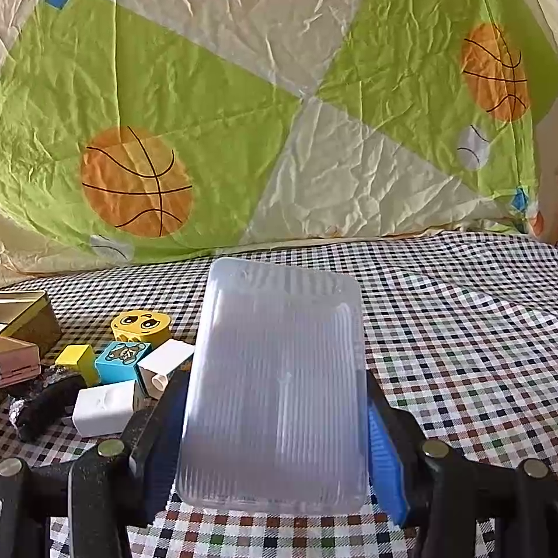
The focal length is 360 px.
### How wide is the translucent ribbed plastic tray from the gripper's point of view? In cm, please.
5.1

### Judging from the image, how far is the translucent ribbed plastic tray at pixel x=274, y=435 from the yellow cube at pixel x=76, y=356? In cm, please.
23.2

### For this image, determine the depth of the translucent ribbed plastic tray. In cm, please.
9.1

